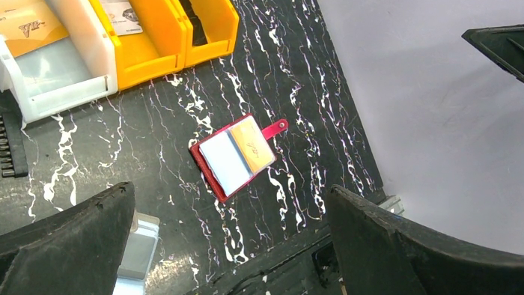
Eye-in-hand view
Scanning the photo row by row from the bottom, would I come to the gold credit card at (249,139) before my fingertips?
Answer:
no
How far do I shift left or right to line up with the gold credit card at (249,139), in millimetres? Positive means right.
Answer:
+31
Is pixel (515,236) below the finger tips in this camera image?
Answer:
yes
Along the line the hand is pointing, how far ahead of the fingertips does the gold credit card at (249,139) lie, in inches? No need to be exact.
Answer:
12
